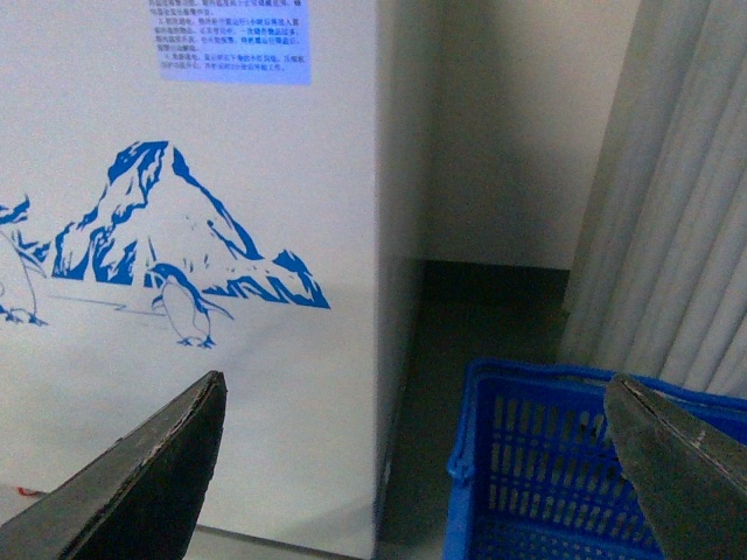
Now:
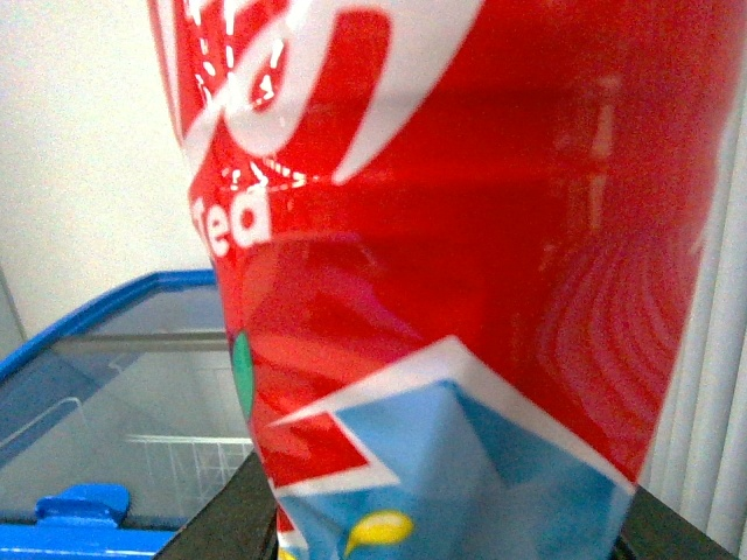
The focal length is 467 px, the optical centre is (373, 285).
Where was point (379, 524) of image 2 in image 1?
out of view
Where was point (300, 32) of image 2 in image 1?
out of view
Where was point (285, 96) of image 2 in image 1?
out of view
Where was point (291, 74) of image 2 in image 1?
out of view
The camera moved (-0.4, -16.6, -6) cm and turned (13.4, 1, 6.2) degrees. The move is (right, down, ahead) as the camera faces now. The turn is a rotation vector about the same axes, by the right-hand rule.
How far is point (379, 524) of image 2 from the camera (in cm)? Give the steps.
Match in image 1: out of view, so can't triangulate
Depth ≈ 6.0 cm
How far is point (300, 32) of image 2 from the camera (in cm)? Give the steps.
Match in image 1: out of view, so can't triangulate
Depth ≈ 5.3 cm
